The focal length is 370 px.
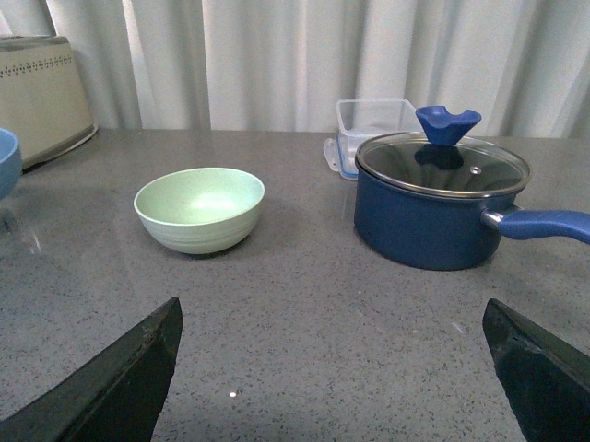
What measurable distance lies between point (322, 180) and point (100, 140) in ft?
1.560

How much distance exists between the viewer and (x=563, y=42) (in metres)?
0.672

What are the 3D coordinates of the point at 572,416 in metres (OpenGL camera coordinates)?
(0.054, -0.038, -0.072)

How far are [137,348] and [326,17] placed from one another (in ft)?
2.275

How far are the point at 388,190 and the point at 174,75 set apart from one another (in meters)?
0.558

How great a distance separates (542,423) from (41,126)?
73.3 centimetres

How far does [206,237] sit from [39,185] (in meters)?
0.365

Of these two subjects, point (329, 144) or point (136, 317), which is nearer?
point (136, 317)

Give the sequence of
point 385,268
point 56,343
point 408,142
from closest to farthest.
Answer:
point 56,343 → point 385,268 → point 408,142

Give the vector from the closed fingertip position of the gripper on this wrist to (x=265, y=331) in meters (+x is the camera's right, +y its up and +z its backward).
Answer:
(-0.032, -0.064, -0.198)

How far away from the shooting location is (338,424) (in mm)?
231

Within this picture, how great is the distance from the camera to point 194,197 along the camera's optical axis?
44.8 centimetres

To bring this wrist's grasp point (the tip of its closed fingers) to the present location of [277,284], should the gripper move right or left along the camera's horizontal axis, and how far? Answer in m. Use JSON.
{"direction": "left", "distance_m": 0.025}

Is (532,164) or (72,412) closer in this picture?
(72,412)

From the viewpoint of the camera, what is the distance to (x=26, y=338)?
0.957ft

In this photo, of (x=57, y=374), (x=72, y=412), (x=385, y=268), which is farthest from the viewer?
(x=385, y=268)

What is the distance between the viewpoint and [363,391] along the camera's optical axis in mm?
252

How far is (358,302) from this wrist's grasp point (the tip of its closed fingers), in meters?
0.239

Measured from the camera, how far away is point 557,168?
0.610 metres

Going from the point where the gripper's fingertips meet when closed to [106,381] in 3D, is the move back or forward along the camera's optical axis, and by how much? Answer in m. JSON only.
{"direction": "back", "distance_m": 0.033}

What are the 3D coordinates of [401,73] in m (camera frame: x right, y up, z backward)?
(0.199, 0.286, -0.685)

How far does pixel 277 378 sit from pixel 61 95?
64.9 cm

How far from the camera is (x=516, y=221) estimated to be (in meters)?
0.303

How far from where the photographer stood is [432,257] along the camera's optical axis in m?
0.360

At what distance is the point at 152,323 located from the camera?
8.5cm

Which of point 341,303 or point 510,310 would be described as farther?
point 341,303

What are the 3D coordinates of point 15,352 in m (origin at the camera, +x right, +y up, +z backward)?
(-0.216, -0.098, -0.280)
